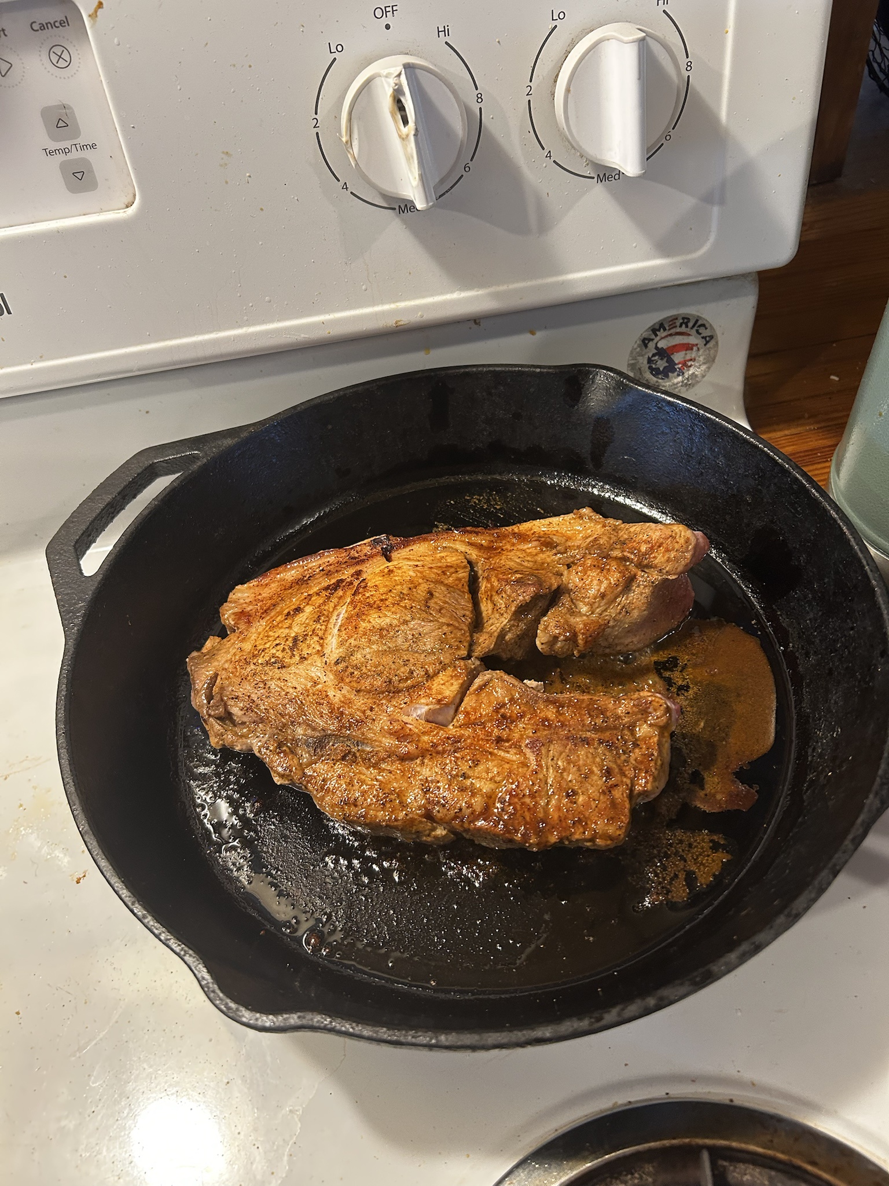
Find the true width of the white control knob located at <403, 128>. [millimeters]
About 44 mm, judging by the image.
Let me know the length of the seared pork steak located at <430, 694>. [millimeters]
About 192 mm.
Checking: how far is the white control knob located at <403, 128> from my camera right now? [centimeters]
Somewhere near 34.0 cm.
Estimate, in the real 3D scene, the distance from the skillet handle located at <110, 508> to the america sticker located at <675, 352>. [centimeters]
That's roughly 26.5 cm.
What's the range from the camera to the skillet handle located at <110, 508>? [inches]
Around 16.4 in.
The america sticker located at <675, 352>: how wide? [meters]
Roughly 0.044 m.
